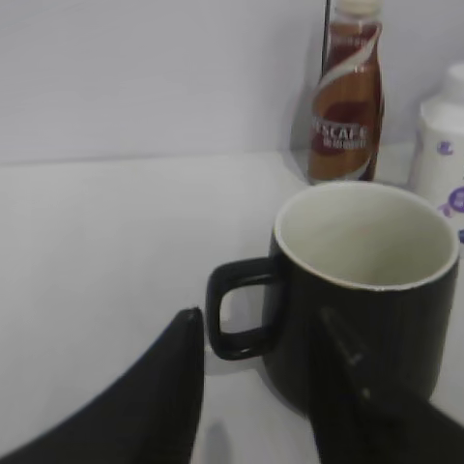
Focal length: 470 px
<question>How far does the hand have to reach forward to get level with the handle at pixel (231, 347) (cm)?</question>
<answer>8.5 cm</answer>
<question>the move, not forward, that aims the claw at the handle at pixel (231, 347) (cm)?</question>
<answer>left by 0.8 cm / down by 6.5 cm</answer>
